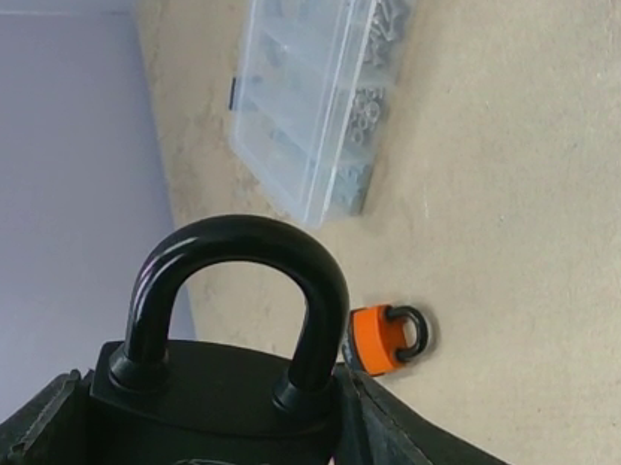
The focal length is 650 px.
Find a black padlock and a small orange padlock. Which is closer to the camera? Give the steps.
Black padlock: pixel (208, 443), depth ≈ 12.9 cm
Small orange padlock: pixel (378, 337), depth ≈ 40.3 cm
Comparison: 12.9 < 40.3
Answer: black padlock
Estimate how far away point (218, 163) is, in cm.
66.0
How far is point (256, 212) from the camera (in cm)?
59.3
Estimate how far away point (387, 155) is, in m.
0.405
